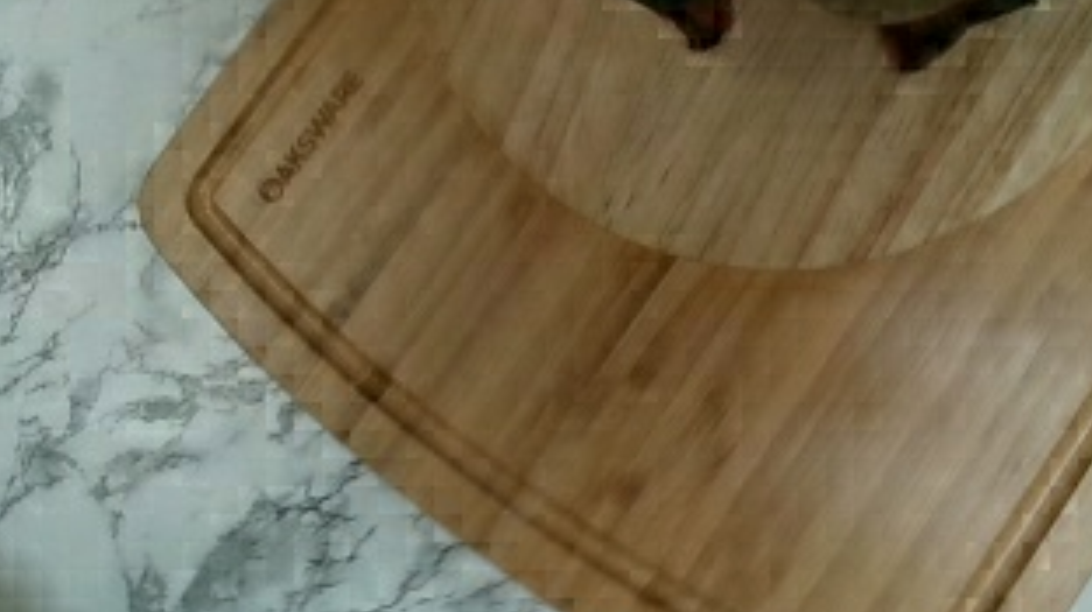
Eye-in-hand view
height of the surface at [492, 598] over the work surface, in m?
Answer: 0.000
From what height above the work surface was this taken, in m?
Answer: 0.325
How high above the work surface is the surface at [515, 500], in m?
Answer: 0.017
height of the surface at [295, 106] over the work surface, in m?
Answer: 0.017
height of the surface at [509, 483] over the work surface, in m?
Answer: 0.017
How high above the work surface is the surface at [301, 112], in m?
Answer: 0.017
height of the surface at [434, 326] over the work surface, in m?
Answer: 0.016
